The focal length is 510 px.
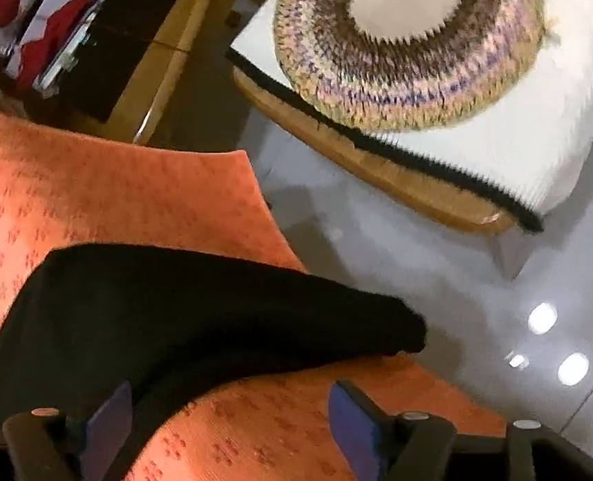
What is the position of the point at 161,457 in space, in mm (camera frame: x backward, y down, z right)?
(-198, 92, -55)

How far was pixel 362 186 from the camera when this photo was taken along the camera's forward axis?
1.042 meters

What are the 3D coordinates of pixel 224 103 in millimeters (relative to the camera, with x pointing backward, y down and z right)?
(-1181, -326, -164)

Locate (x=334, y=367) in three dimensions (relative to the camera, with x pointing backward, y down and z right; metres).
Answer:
(-0.327, 0.082, 0.026)

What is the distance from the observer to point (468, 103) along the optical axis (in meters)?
0.507

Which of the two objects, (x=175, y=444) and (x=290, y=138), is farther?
(x=290, y=138)

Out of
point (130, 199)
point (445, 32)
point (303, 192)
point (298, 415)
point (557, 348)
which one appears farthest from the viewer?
point (303, 192)

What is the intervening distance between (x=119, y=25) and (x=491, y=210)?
0.601 m

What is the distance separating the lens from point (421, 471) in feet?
0.239

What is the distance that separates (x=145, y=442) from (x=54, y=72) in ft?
2.239

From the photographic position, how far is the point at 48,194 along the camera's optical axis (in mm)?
316

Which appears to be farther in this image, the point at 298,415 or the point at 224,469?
the point at 298,415

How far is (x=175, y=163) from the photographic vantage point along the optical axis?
1.897 ft

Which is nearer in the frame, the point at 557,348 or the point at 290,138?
the point at 557,348

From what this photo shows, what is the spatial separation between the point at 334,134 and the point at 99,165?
0.272m

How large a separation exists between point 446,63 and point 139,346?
454mm

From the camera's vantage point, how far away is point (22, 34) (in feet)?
2.656

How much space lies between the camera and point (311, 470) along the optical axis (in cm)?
20.7

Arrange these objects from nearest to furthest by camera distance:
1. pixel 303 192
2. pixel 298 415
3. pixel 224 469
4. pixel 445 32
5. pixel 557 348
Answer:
1. pixel 224 469
2. pixel 298 415
3. pixel 445 32
4. pixel 557 348
5. pixel 303 192

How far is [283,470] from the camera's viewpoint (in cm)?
19.8

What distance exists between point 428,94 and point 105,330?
0.429 meters

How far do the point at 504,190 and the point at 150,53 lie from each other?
584 mm

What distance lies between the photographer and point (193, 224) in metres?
0.496
